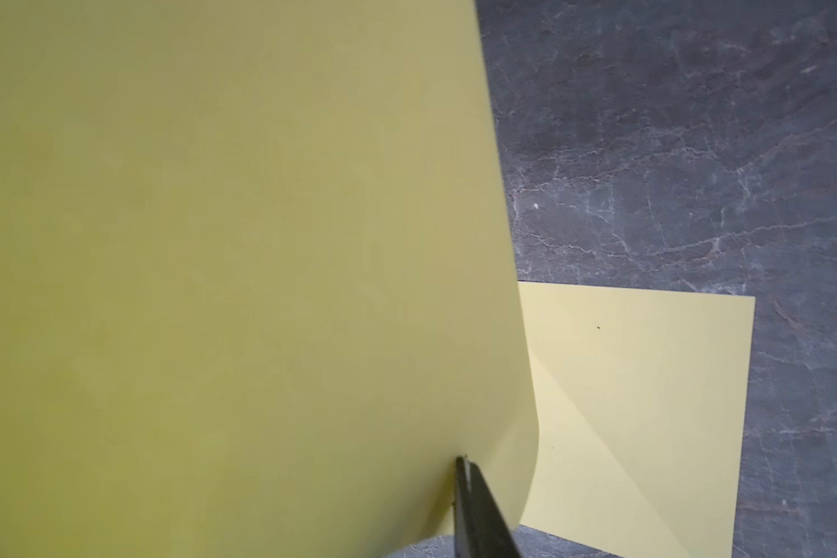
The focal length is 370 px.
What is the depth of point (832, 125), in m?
0.231
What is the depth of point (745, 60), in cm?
24.7
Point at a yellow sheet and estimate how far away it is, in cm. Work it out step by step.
Position in the image: (640, 359)
Edge pixels: (619, 555), (636, 289)
Size in pixels = sqrt((636 - 619)**2 + (555 - 289)**2) = 267 px
Physical size ~ 19.0 cm
Distance from the camera = focal length * physical size / size in pixels = 370 * 19.0 / 267 = 26.3 cm
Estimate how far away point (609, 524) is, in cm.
28.9
